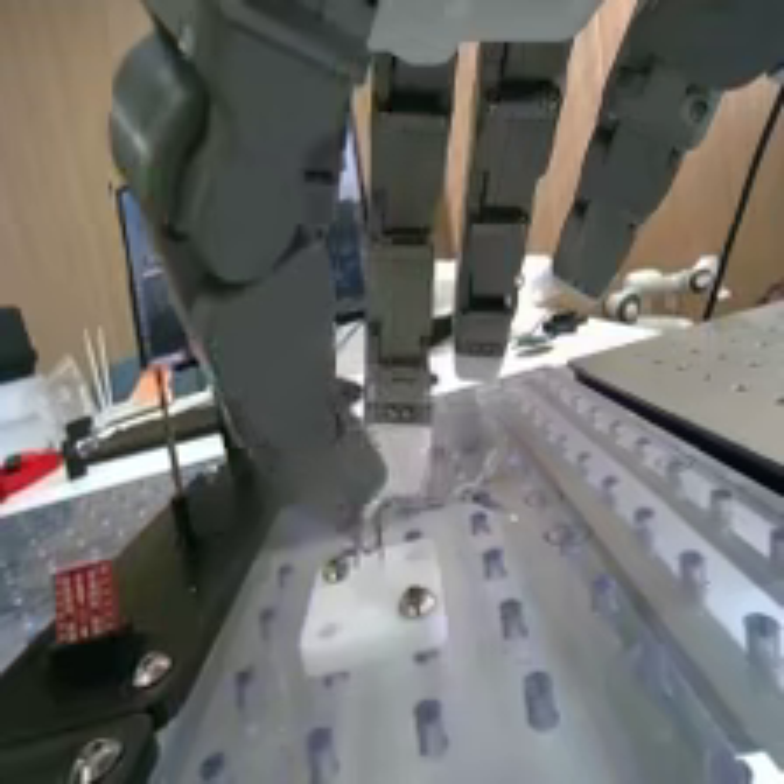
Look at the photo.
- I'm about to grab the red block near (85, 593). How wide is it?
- 1.8 centimetres
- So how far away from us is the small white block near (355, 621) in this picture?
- 12.9 centimetres
